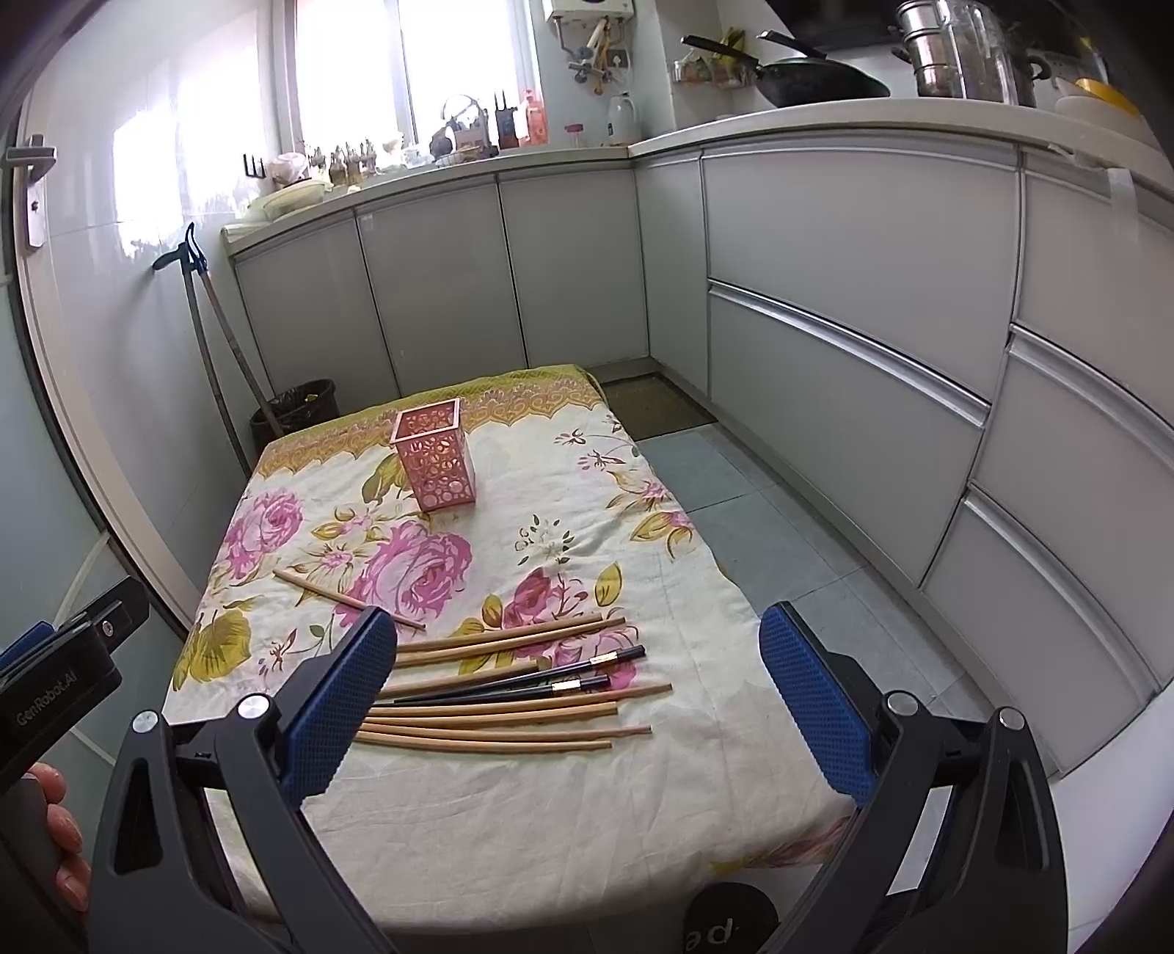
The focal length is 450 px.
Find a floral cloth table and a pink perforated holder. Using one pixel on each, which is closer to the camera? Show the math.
Floral cloth table: at (514, 830), depth ≈ 21.9 cm
Pink perforated holder: at (435, 459), depth ≈ 47.6 cm
Comparison: 21.9 < 47.6
Closer: floral cloth table
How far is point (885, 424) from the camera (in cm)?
57.3
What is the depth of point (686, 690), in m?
0.289
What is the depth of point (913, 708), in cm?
6.0
